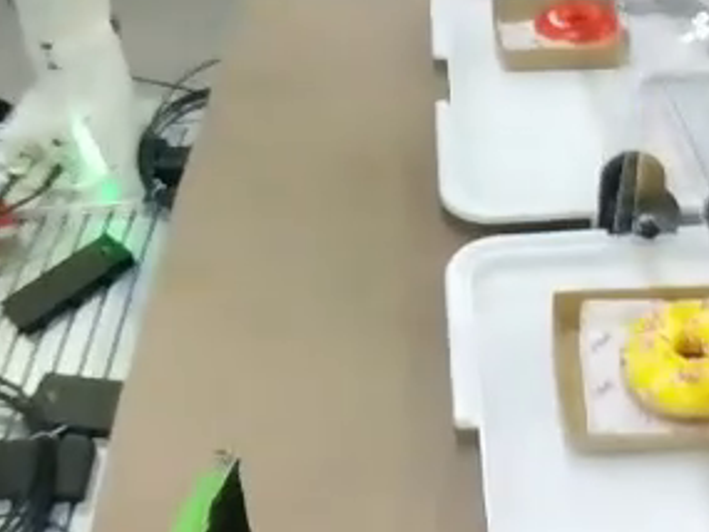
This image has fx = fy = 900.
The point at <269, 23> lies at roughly 1082 mm from the camera.
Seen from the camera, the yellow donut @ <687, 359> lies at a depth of 558 mm.
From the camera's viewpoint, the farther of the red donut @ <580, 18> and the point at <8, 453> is the red donut @ <580, 18>.
